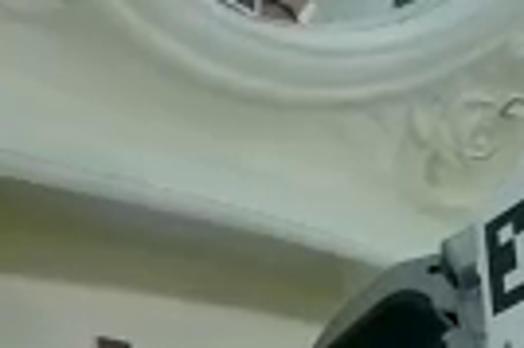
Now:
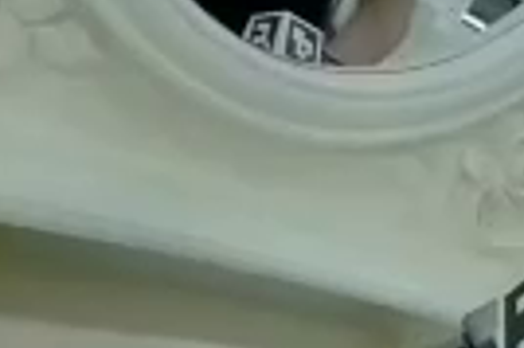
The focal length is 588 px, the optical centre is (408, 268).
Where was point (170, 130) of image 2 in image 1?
[128, 82]
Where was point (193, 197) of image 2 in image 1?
[153, 149]
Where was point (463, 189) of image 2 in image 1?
[412, 148]
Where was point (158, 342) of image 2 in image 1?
[122, 295]
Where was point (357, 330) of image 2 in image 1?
[315, 284]
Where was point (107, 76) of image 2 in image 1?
[66, 24]
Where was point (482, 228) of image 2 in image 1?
[430, 186]
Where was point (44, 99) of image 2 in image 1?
[0, 47]
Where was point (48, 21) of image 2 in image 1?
out of view
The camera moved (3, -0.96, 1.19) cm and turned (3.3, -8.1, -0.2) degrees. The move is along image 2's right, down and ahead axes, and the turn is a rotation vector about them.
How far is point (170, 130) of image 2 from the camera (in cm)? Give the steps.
Same point in image 1: (128, 82)
Lens distortion: too large to triangulate
Depth ≈ 39.4 cm
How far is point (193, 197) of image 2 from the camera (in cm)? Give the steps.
Same point in image 1: (153, 149)
Lens distortion: too large to triangulate
Depth ≈ 38.6 cm
